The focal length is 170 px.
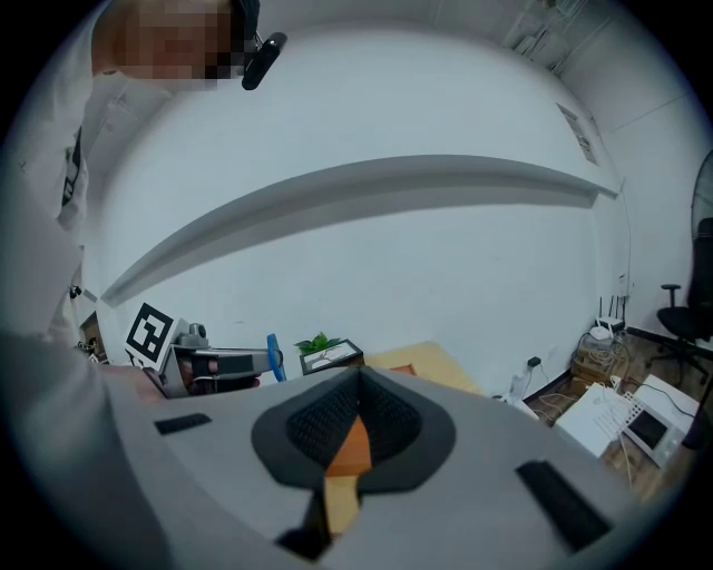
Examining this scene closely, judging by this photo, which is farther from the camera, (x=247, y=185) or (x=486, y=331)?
(x=486, y=331)

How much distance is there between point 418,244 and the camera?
68.8 cm

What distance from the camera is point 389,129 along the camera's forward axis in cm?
50.2

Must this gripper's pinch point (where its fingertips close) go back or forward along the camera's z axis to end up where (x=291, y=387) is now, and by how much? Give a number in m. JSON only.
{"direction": "back", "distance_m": 0.041}

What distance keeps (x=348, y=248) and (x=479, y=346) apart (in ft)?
2.627

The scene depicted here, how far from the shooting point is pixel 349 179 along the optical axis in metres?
0.625

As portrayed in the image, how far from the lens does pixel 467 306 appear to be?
698 mm

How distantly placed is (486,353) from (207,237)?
1619 millimetres

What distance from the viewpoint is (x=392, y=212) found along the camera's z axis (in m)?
0.682

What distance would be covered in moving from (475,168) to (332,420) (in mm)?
976

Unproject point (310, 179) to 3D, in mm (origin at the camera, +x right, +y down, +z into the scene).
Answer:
(-183, -402, 569)

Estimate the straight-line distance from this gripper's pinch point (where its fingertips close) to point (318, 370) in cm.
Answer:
45.6

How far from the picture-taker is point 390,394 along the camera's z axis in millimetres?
67

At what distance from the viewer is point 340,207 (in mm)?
689

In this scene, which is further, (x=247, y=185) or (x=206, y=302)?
(x=206, y=302)

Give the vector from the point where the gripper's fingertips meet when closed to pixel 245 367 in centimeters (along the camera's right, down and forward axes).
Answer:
(-11.9, 4.1, 5.0)

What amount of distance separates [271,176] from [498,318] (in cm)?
120.0

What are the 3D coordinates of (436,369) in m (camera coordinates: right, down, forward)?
(0.271, 0.294, 0.518)

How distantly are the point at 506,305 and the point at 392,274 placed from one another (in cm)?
62.4

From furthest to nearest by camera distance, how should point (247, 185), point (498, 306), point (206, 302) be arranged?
point (206, 302), point (498, 306), point (247, 185)

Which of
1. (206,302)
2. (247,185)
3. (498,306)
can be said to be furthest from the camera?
(206,302)

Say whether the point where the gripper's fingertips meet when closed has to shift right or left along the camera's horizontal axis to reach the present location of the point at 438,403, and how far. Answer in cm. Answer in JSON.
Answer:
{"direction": "right", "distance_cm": 3.8}

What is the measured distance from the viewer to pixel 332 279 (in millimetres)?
716

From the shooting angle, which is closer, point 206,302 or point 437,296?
point 437,296

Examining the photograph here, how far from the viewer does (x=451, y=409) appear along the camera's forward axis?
49 mm

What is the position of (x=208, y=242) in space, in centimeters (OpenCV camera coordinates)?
(-82.4, -23.5, 73.3)

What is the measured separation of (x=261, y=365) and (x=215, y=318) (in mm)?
918
